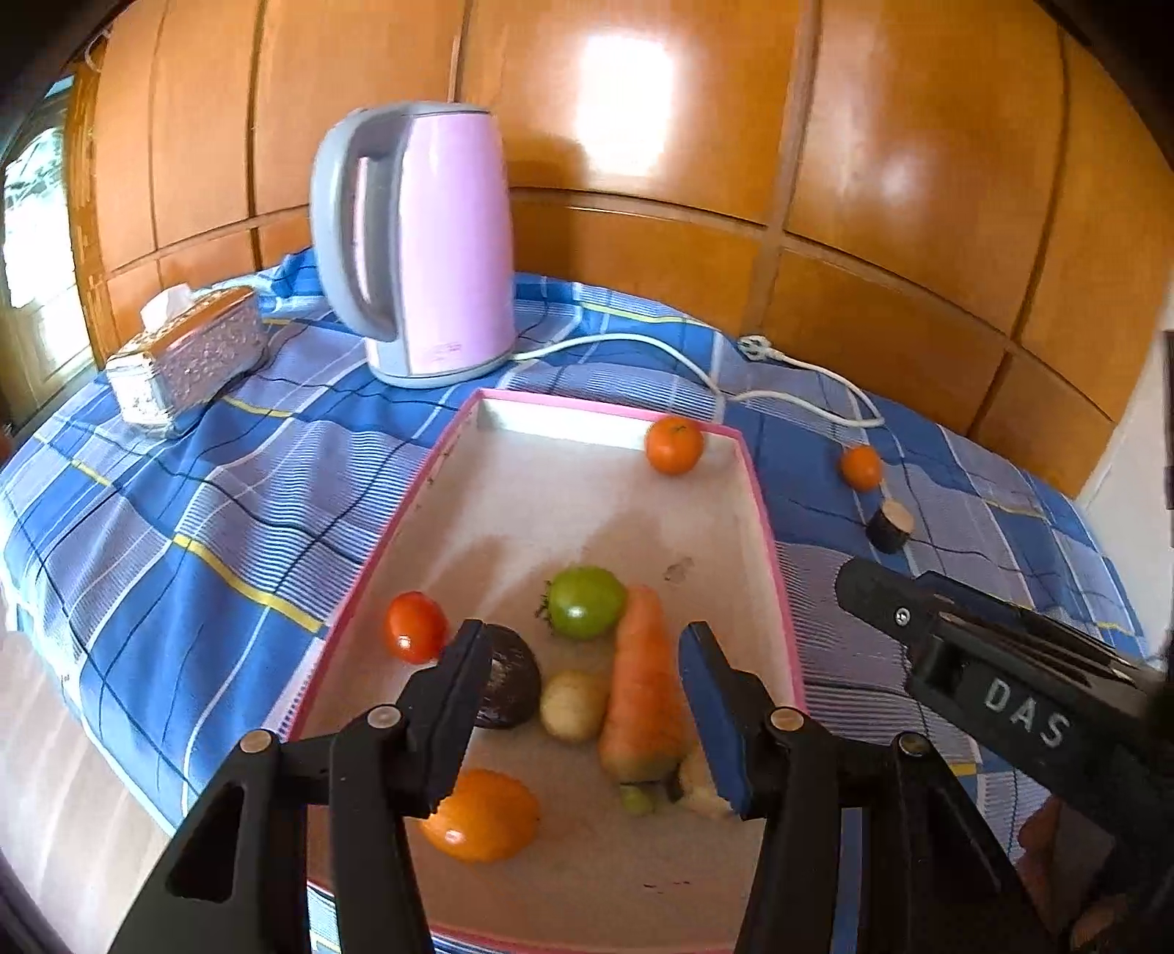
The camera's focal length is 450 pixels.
The way the carrot must go, vertically in the frame, to land at the pink-rimmed tray at (532,485) is up.
If the carrot were picked up and set down at the pink kettle, it would have traveled across the image to the left.
toward the pink kettle, the camera-relative depth direction for the dark round fruit at (511,693): farther
In image terms, the vertical direction the pink kettle must move to reach the pink-rimmed tray at (532,485) is down.
the depth move for the pink kettle to reach the carrot, relative to the camera, is closer
In image terms, the vertical direction the pink kettle must move to reach the green tomato at (585,597) is down.
Vertical direction in the photo, the dark round fruit at (511,693) to the pink kettle: up.
